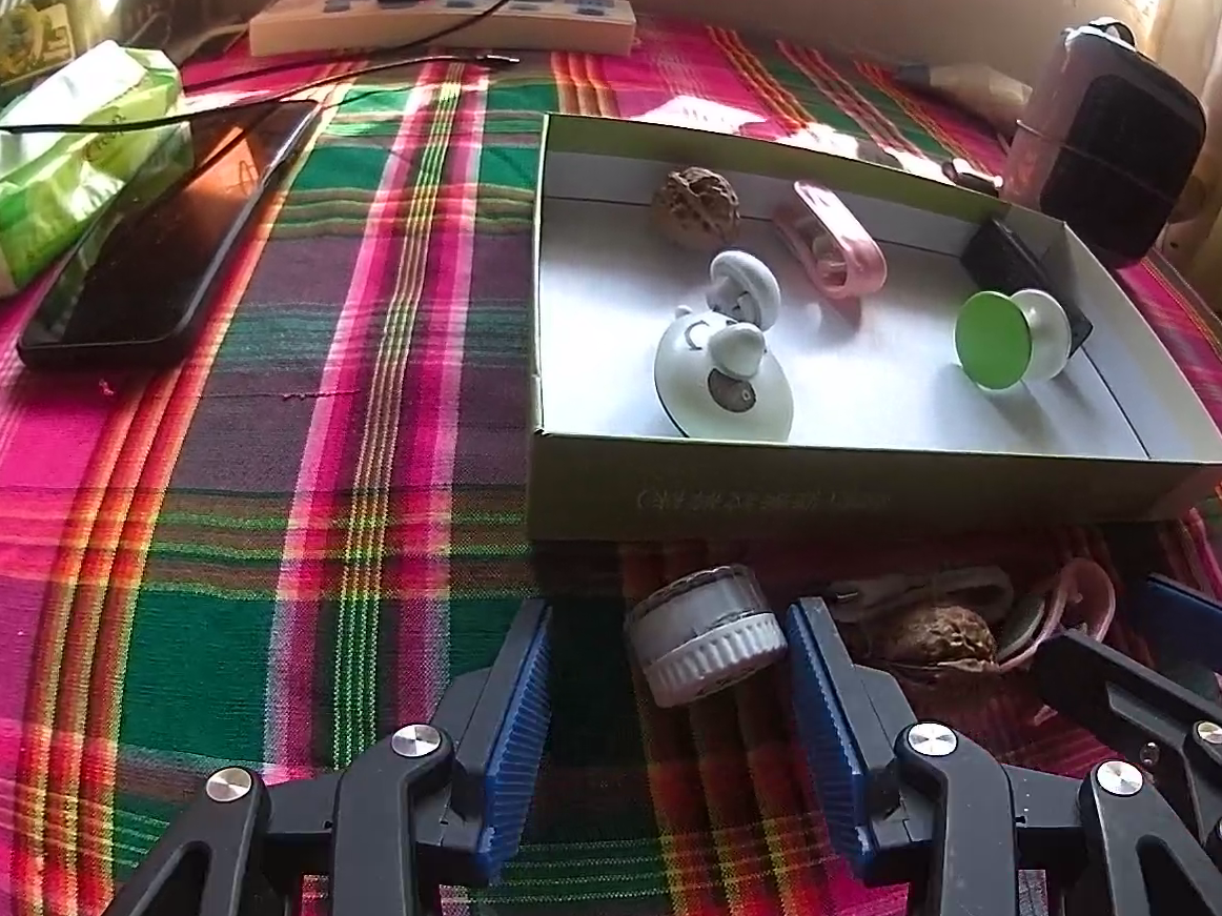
Edge to edge, the walnut located at column 697, row 208 spans 0.028 m.
Of the power strip and the walnut located at column 697, row 208, the one sitting further away is the power strip.
